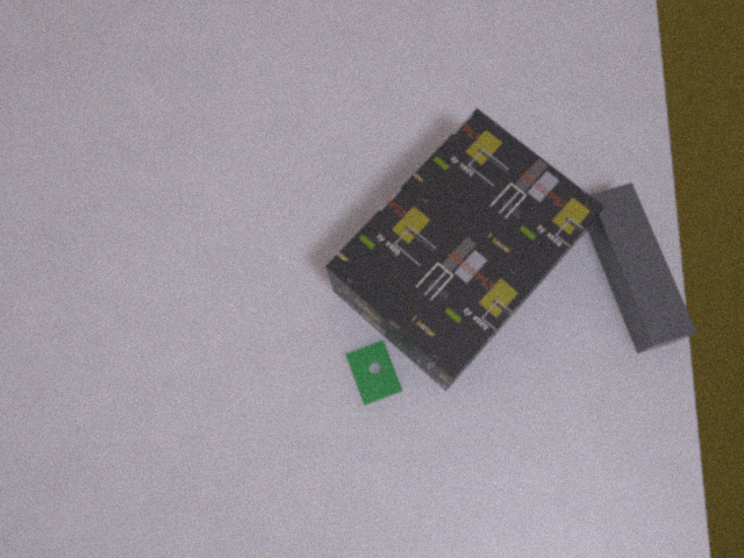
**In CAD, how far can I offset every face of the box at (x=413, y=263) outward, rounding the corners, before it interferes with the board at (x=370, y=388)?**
0.2 inches.

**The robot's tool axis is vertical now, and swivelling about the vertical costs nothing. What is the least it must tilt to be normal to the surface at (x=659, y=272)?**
0 deg.

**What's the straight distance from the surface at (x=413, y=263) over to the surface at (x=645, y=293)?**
10.8 inches.

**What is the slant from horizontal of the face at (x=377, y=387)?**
0 deg.

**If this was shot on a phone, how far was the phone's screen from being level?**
16 deg.

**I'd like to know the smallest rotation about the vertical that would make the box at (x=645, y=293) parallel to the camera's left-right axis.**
73 deg.

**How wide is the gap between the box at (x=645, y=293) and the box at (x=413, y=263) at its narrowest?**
0.5 inches.

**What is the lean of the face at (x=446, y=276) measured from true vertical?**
90 deg.

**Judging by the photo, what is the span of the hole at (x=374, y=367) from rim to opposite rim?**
0.5 inches.

